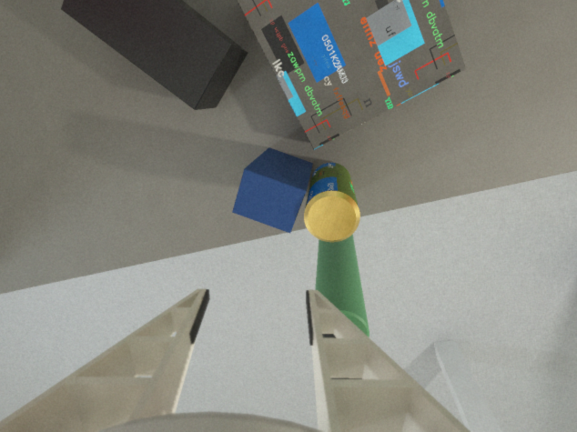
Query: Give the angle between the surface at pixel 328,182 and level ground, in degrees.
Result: 90°.
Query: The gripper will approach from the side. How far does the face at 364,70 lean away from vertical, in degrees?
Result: 90°.
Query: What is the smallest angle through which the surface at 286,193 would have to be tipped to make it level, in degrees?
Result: 0°.
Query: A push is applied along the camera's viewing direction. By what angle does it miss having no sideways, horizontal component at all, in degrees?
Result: 23°.
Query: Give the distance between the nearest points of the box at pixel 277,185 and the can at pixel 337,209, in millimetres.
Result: 5 mm.
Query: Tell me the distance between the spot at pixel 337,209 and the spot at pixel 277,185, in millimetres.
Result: 60 mm.
